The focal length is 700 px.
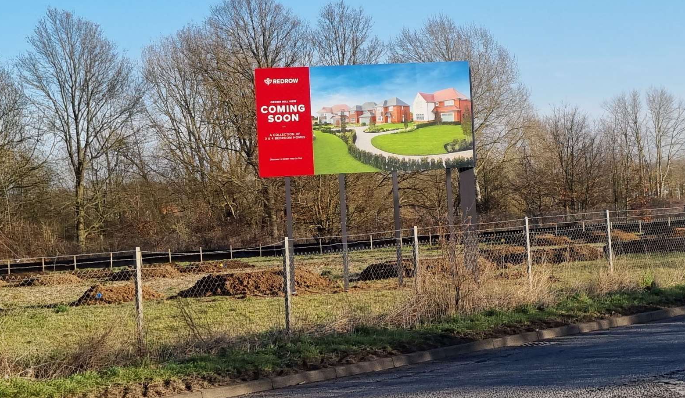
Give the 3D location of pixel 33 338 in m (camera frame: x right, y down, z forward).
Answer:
(-5.98, 2.70, 13.46)

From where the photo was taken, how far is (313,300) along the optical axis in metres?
18.2

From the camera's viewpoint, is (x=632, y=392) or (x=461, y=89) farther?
(x=461, y=89)

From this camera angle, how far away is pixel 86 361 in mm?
8631

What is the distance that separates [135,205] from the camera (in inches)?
1828

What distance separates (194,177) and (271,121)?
26882 millimetres

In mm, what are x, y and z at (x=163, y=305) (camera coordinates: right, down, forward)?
(-4740, 2821, 18447)

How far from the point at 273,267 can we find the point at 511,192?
27237mm

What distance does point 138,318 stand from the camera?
360 inches

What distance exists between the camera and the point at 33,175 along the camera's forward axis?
42.3 metres

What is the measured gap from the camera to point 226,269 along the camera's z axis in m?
29.2

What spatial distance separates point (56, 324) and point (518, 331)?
10.2 metres

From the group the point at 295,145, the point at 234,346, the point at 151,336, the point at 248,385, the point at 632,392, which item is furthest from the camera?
the point at 295,145

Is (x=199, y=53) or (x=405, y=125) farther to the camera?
(x=199, y=53)

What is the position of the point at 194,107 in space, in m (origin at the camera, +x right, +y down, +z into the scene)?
(-9.85, -6.06, 46.46)

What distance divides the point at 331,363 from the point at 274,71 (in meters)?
12.3

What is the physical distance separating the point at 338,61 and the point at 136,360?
40.5 metres

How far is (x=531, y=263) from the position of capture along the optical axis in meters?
14.4

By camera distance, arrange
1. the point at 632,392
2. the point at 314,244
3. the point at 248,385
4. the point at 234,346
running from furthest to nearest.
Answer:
the point at 314,244
the point at 234,346
the point at 248,385
the point at 632,392

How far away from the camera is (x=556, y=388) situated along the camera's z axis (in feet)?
24.2

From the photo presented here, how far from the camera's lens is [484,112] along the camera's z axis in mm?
43680

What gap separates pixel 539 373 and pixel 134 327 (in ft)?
22.3
